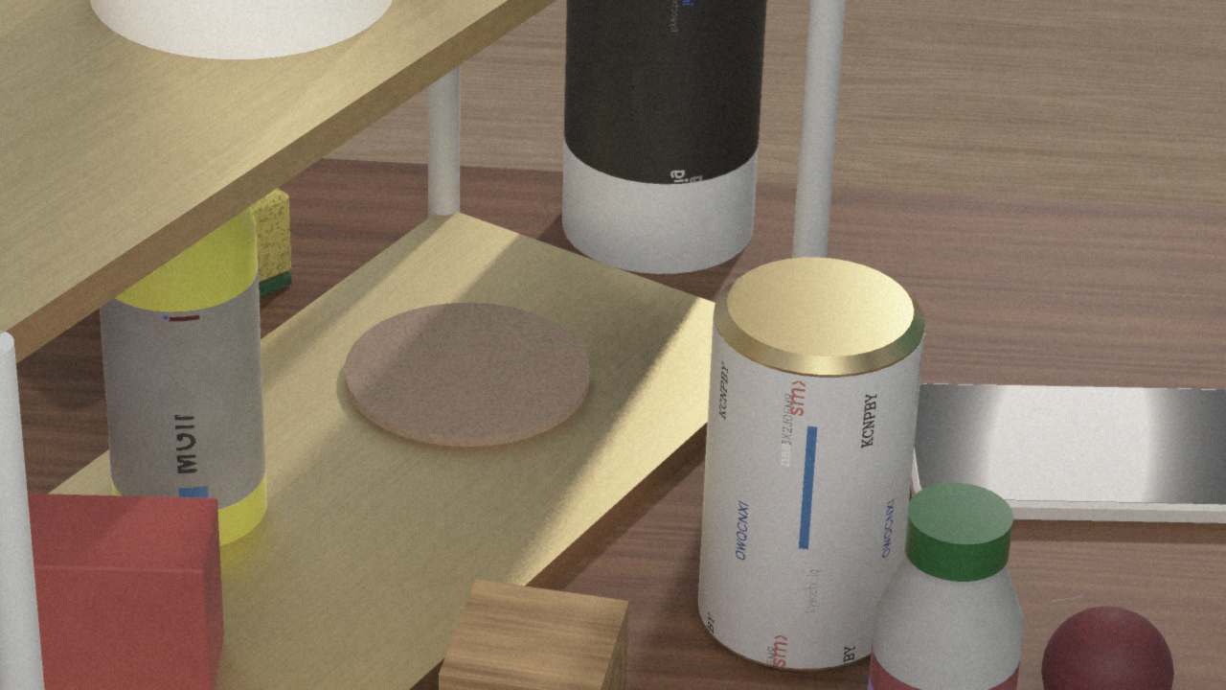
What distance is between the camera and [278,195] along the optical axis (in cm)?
120.8

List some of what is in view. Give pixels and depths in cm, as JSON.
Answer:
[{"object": "can", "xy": [806, 459], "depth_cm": 99.1}]

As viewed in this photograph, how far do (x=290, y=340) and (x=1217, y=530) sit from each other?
13.40 inches

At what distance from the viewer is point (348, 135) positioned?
878 mm

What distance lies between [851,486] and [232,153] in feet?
0.812

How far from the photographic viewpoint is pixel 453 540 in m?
1.078

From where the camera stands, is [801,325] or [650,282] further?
[650,282]

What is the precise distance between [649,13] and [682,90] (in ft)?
0.112

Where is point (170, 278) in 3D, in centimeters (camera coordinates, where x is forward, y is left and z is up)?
(101.2, 13.9, 2.1)

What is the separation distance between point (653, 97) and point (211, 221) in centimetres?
39.3

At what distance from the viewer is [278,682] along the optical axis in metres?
1.012

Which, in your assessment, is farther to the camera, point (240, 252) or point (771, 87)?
point (771, 87)

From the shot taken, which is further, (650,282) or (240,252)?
(650,282)

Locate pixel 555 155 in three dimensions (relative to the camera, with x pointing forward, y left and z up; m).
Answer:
(2.820, 0.051, 0.166)

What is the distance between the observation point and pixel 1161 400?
1166 mm

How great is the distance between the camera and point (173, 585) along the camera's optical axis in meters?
0.972

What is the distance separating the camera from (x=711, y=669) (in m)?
1.041

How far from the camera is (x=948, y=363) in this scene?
1198 mm
